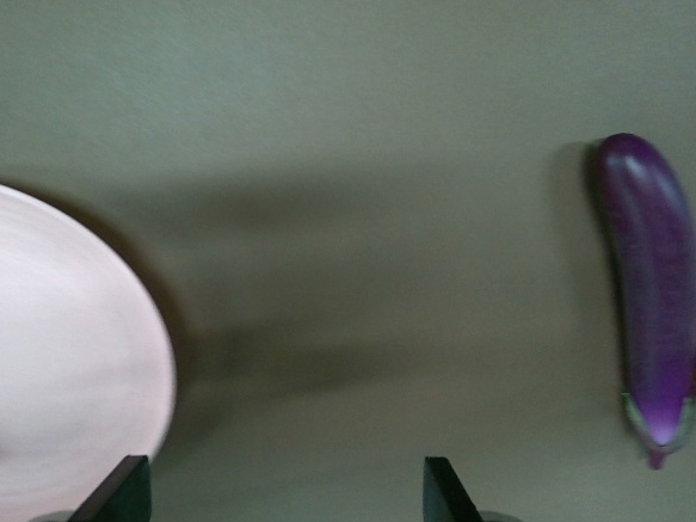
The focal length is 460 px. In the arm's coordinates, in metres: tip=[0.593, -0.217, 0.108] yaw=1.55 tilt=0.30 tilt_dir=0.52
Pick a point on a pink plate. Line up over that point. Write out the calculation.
Pink plate: pixel (39, 358)
Going straight down, the gripper lands at: (268, 332)
Error right in the picture ≈ -0.123 m
Error up in the picture ≈ -0.001 m
Picture right, in the arm's axes = (cos(yaw), sin(yaw)) = (cos(1.55), sin(1.55)) = (0.021, 1.000)
Picture up, in the arm's axes = (-sin(yaw), cos(yaw)) = (-1.000, 0.021)
Move = error right × picture right + error up × picture up = -0.123 × (0.021, 1.000) + (-0.001) × (-1.000, 0.021) = (-0.002, -0.123) m
New position = tip + move = (0.593, -0.217) + (-0.002, -0.123) = (0.591, -0.340) m
Distance to move = √((-0.002)² + (-0.123)²) = 0.123 m
Lined up before the move (within 0.02 m)? 0.123 ≥ 0.02, so no
